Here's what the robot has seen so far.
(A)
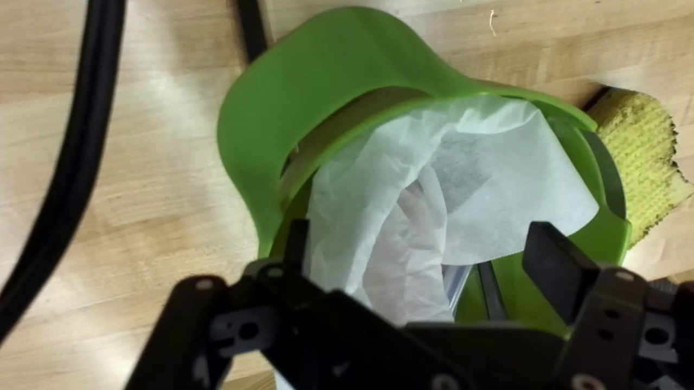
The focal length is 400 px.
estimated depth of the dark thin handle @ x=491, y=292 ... 0.243 m
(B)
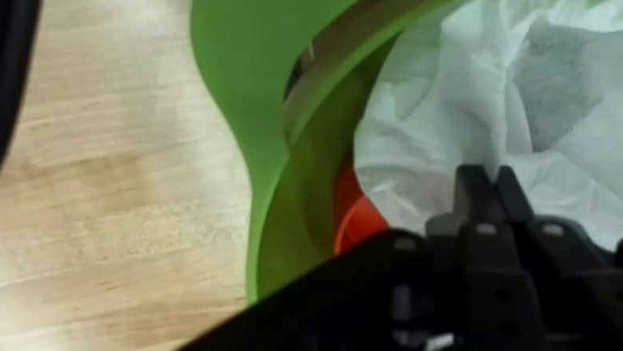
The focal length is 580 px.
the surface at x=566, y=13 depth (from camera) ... 0.162 m
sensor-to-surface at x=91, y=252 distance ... 0.263 m
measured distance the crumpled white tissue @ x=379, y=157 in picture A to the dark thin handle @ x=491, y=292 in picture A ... 0.128 m
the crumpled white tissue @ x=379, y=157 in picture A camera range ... 0.171 m
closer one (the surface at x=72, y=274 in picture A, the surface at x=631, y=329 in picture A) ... the surface at x=631, y=329 in picture A
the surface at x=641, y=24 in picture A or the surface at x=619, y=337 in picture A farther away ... the surface at x=641, y=24 in picture A
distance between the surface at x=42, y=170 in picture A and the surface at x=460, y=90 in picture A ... 0.210 m
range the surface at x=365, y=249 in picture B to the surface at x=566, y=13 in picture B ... 0.100 m
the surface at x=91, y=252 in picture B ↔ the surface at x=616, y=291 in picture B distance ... 0.222 m
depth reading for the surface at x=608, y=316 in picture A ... 0.091 m
